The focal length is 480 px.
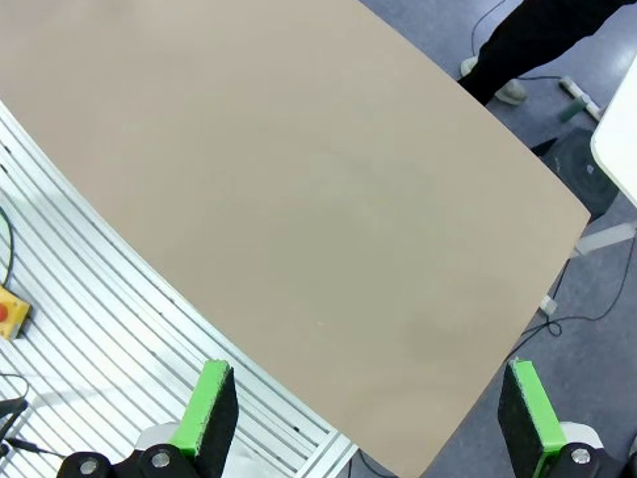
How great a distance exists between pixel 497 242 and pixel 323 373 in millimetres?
363

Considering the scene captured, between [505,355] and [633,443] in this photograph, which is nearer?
[505,355]

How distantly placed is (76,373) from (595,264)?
1921 millimetres

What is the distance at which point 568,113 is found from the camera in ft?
6.212

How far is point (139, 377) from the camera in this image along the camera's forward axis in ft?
2.491

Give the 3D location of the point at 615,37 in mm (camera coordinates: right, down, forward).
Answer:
(1668, -1169, 2168)

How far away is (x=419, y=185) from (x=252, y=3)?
45.1 centimetres

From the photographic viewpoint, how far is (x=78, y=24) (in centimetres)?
73.5

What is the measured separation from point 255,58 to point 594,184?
1202 millimetres

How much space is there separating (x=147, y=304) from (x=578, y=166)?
4.414ft

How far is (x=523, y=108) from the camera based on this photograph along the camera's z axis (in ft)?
6.327

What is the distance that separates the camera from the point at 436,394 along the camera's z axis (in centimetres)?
69.3

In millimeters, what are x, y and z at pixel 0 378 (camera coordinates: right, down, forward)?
(-590, 251, 713)

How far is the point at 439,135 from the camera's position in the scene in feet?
2.601

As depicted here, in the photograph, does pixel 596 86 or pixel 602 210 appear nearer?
pixel 602 210

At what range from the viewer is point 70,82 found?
0.709 meters

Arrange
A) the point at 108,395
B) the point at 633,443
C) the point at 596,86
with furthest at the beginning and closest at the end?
the point at 596,86
the point at 633,443
the point at 108,395

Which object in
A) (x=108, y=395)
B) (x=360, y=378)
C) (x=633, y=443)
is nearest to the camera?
(x=360, y=378)

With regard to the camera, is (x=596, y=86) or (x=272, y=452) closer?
(x=272, y=452)

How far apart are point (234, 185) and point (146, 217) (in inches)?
5.60

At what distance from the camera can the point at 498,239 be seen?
76.7 centimetres

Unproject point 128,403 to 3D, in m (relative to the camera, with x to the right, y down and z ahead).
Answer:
(-0.333, 0.281, 0.745)

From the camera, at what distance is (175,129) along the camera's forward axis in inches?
28.35
